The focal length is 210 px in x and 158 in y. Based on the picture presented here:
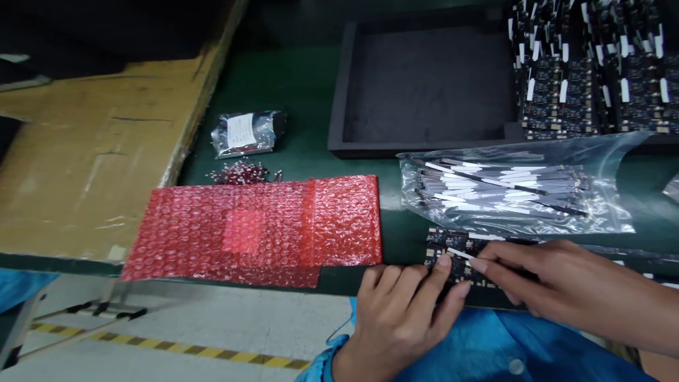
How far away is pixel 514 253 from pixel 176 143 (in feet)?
1.58

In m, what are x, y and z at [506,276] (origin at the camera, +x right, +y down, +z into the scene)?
(0.145, 0.100, 0.157)

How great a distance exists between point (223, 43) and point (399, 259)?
1.838ft

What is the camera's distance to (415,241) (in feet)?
0.78

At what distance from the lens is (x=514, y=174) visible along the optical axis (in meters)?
0.20

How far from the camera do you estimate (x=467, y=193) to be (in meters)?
0.22

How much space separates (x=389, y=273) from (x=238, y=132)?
32.4 centimetres

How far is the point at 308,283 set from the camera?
0.28 metres

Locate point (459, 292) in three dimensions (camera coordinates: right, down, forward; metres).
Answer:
(0.115, 0.130, 0.185)

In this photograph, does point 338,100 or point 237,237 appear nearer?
point 338,100

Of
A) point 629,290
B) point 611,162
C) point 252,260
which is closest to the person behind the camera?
point 629,290

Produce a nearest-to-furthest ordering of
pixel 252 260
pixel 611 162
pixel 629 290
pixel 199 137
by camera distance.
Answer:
pixel 629 290 < pixel 611 162 < pixel 252 260 < pixel 199 137

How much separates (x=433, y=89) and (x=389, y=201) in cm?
21.4

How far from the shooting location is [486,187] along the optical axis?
0.695 feet

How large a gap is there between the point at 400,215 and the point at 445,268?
3.51 inches

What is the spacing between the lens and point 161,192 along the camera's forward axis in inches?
12.88

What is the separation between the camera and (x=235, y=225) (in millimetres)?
322

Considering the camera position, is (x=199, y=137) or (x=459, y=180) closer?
(x=459, y=180)

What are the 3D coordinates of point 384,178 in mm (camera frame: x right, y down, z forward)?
(61, -23, 265)

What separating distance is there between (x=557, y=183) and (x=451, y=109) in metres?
0.17

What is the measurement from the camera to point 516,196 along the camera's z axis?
199 millimetres

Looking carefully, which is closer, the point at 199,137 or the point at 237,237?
the point at 237,237

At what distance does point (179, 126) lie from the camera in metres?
0.39
